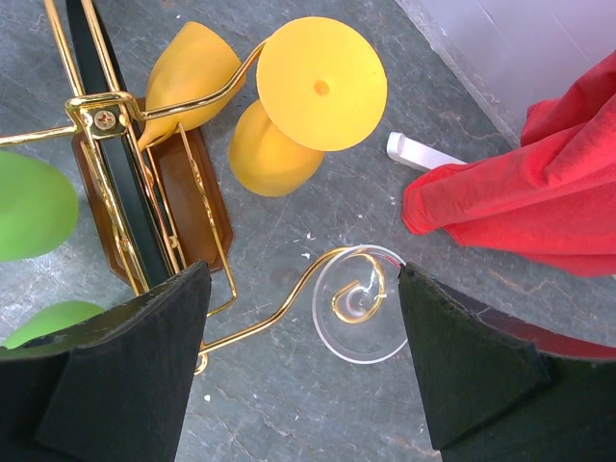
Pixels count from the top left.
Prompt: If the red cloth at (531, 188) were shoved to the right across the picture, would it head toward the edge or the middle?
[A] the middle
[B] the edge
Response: B

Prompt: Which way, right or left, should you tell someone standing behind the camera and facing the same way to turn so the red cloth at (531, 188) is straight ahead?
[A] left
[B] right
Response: B

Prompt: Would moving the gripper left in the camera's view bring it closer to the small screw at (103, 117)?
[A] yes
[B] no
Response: A

